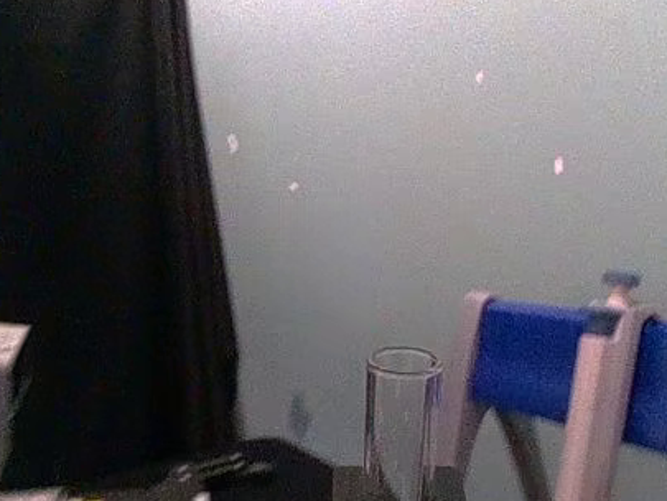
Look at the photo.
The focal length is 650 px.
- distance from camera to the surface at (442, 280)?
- about 0.641 m
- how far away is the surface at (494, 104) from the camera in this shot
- about 0.561 m
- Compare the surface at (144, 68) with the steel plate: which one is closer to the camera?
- I can't see the steel plate here.
